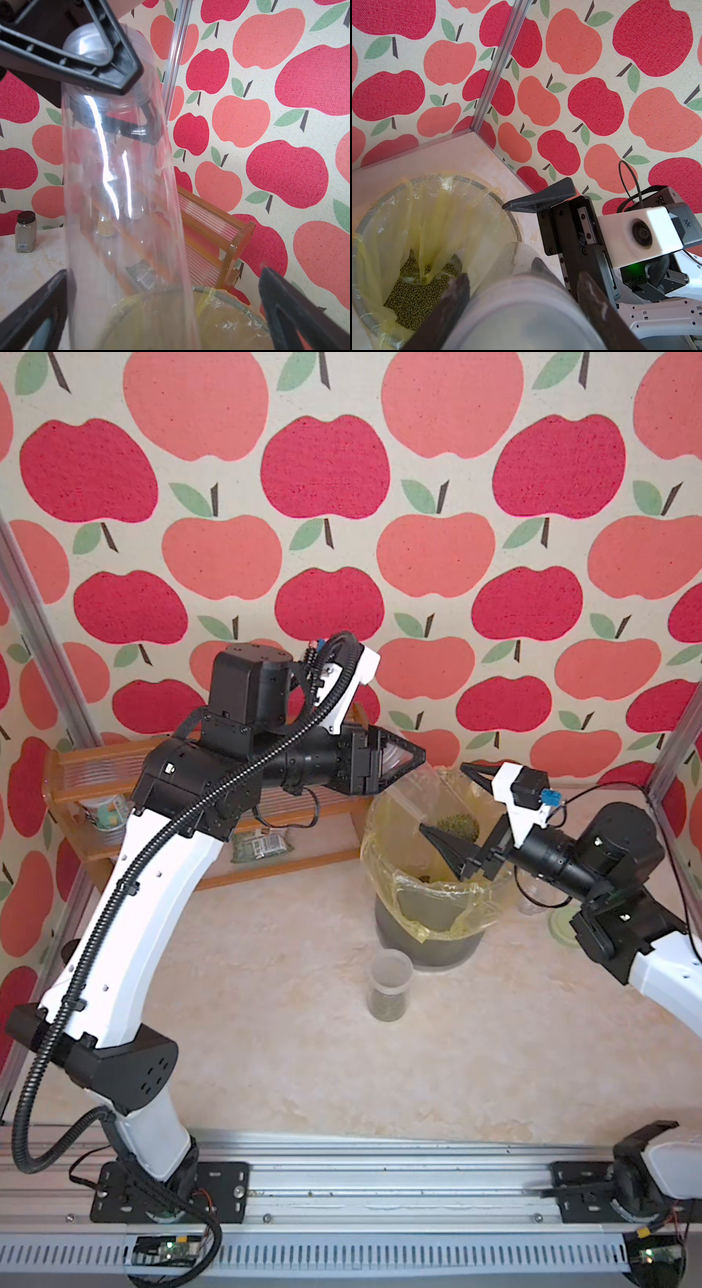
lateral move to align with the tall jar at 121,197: 0.020 m to the left.
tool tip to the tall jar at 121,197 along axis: 0.012 m.
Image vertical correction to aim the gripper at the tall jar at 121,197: Up.
